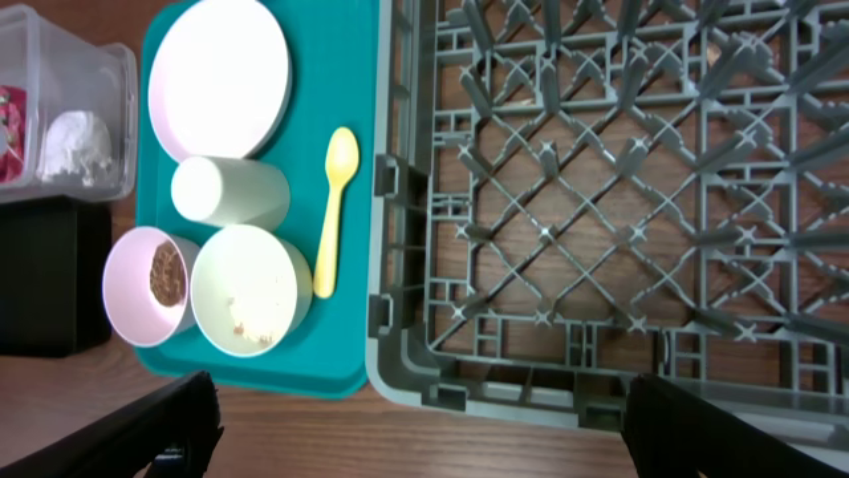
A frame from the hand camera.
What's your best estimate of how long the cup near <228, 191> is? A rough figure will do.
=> approximately 4 in
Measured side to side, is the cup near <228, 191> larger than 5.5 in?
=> no
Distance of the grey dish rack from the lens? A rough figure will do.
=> approximately 10 in
